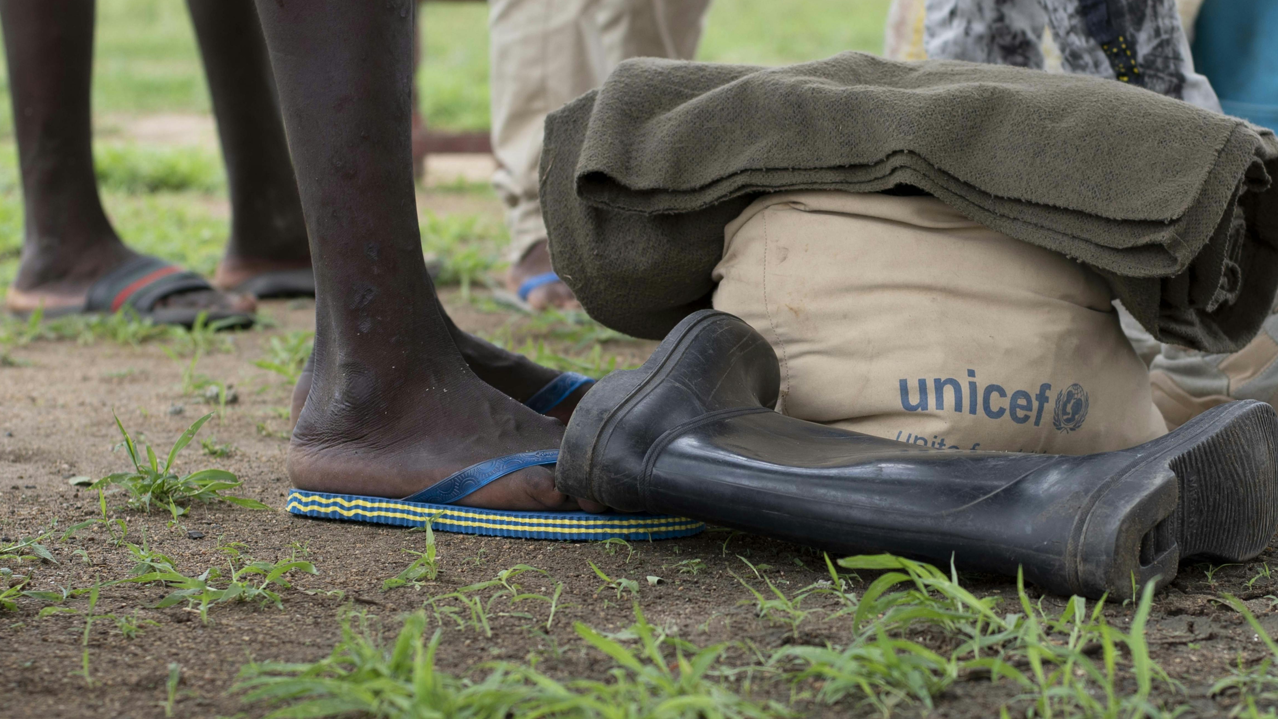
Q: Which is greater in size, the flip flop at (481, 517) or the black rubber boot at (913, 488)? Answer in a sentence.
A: Judging true size, the larger of the flip flop at (481, 517) and the black rubber boot at (913, 488) is the black rubber boot.
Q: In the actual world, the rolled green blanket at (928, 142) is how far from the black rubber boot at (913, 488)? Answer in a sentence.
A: The actual distance between the rolled green blanket at (928, 142) and the black rubber boot at (913, 488) is close to 0.8ft.
